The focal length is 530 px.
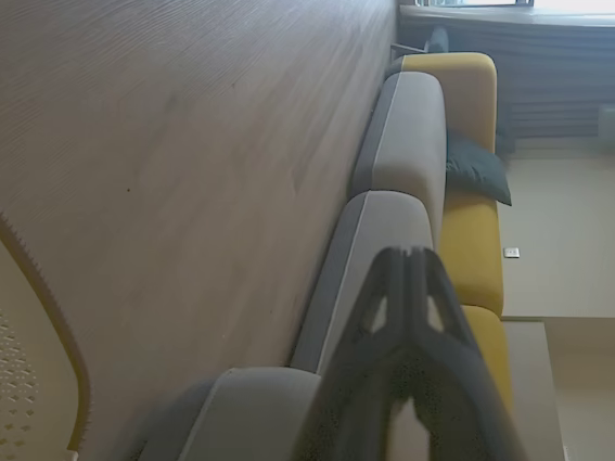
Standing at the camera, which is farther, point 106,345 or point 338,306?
point 338,306

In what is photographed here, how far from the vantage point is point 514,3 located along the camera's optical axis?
11.953ft

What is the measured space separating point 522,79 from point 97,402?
3.73m

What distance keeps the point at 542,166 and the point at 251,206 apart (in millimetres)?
3036

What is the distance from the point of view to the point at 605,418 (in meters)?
2.41

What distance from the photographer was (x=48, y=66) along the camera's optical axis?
707mm

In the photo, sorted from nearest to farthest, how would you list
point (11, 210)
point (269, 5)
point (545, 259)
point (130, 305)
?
point (11, 210), point (130, 305), point (269, 5), point (545, 259)

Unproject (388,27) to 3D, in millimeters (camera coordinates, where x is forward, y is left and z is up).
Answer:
(3210, -491, 1259)

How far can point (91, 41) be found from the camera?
0.78 meters

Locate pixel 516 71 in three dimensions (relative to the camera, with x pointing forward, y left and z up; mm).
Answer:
(3702, -1539, 1192)

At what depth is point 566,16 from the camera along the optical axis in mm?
3445

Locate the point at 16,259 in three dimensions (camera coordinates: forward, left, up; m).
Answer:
(0.471, 0.224, -0.022)

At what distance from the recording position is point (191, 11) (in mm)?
1024

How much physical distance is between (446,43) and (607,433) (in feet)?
8.33

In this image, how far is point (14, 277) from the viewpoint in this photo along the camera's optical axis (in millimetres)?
481

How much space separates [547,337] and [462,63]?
162.5 cm

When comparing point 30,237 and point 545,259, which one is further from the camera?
point 545,259

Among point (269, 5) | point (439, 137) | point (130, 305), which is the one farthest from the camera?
point (439, 137)

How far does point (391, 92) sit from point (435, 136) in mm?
439

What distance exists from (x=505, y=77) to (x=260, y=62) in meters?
2.97

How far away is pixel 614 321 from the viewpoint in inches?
99.27

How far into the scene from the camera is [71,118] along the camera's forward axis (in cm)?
74.3

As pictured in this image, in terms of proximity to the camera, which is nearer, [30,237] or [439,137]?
[30,237]
